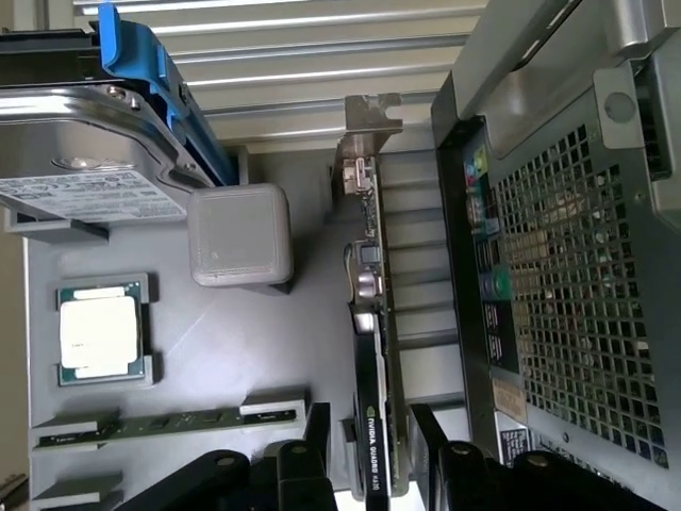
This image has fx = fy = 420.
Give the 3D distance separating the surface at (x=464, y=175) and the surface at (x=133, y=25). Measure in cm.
19.5 centimetres
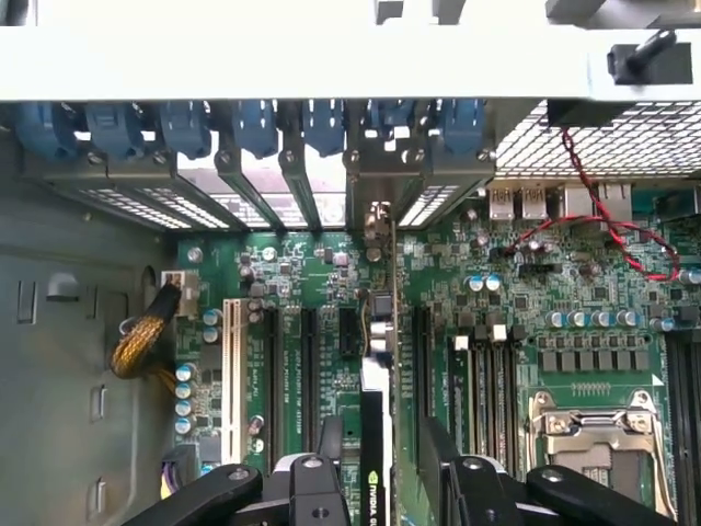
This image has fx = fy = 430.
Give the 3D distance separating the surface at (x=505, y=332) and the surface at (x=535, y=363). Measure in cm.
3.4 centimetres
